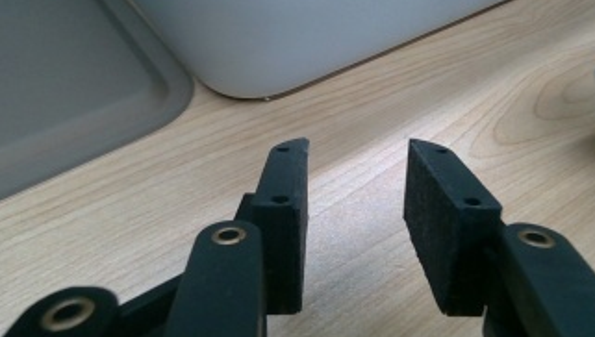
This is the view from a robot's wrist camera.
- Of the point at x=260, y=89 and the point at x=82, y=37, which one is farther from the camera?
- The point at x=82, y=37 is the farther one.
- How far from the camera would you say the point at x=571, y=65 is (inches)?
- That's 7.8 in.
- depth of the point at x=191, y=26
Use inches.
- Somewhere near 5.9 in.
- Depth of the point at x=560, y=202 from the viewer (inches)?
- The camera is 5.7 in from the point at x=560, y=202.
- Please determine how far apart the point at x=82, y=37 and the point at x=43, y=17 are. Use inches.
- ~1.2 in
- How far away from the viewer does the point at x=484, y=128 sit (inches)?
- It's about 6.7 in away.
